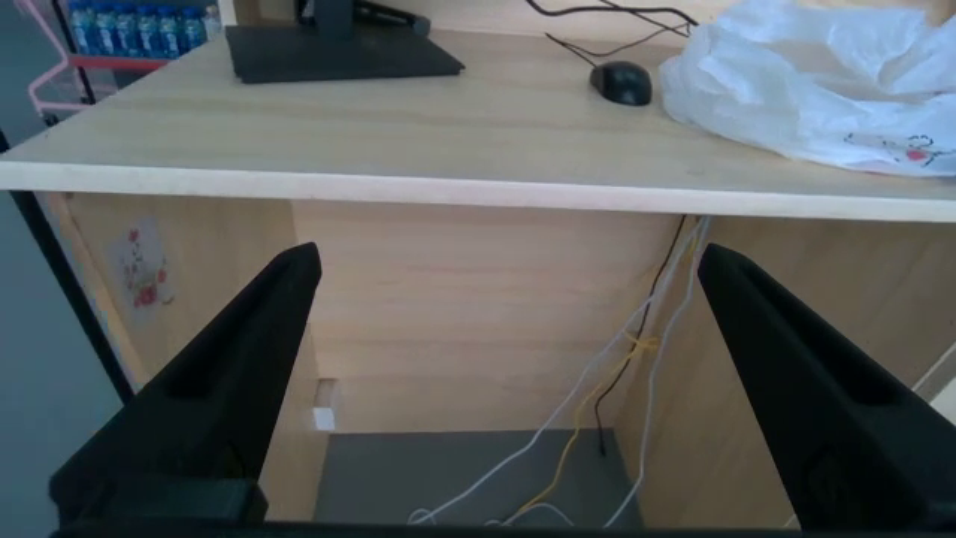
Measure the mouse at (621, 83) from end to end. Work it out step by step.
True span ≈ 5.9 cm
Endpoints: (592, 83), (650, 83)
Apparent span = 650 - 592 = 58 px
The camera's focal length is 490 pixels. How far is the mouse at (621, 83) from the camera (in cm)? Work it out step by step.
Depth = focal length · true span / apparent span = 490 · 5.9 / 58 = 49.8 cm
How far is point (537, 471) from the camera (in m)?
1.177
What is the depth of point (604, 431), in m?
1.249
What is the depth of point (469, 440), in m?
1.216
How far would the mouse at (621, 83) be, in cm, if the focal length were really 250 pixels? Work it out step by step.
Depth = focal length · true span / apparent span = 250 · 5.9 / 58 = 25.4 cm
